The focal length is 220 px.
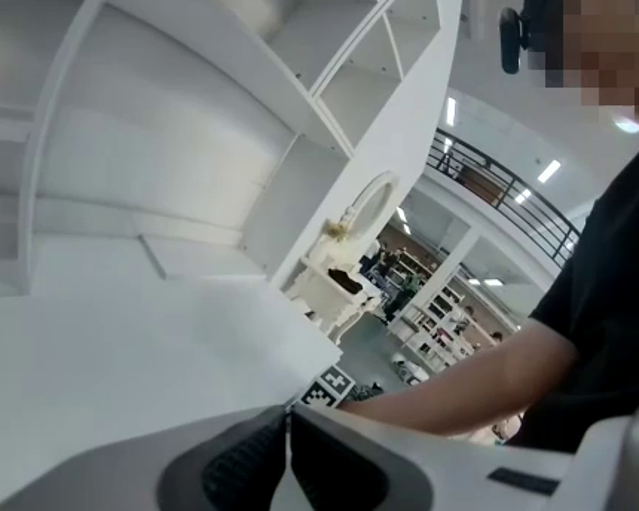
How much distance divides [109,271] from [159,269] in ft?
0.404

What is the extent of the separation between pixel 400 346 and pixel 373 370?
157.6 centimetres

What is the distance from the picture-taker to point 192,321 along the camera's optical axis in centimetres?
40.2

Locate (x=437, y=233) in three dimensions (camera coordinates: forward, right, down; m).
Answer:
(4.757, 2.551, -0.522)

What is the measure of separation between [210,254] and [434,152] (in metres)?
4.741

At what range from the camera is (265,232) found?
0.828 metres

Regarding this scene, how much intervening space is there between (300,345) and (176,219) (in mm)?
530

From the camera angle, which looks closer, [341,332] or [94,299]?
[94,299]

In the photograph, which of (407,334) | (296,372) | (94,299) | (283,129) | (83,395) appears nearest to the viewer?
(83,395)

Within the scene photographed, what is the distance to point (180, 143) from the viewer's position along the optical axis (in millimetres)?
505

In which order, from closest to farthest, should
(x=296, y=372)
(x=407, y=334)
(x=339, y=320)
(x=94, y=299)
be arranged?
(x=94, y=299), (x=296, y=372), (x=339, y=320), (x=407, y=334)

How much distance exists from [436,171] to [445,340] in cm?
307.5

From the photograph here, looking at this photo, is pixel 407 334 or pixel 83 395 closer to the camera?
pixel 83 395

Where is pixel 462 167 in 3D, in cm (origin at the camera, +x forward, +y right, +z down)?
(389.8, 265.5, -170.0)

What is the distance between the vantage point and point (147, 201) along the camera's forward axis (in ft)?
1.675

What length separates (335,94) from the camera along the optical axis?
28.79 inches

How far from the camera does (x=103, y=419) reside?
0.147 m

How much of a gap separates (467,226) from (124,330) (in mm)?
4749

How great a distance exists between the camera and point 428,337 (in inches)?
152.22

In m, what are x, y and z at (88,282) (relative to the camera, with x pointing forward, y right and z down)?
(0.294, -0.437, 0.031)

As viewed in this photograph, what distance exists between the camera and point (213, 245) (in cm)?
73.8

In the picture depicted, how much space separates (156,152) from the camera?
46.7 centimetres

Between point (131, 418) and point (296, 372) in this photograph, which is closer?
point (131, 418)
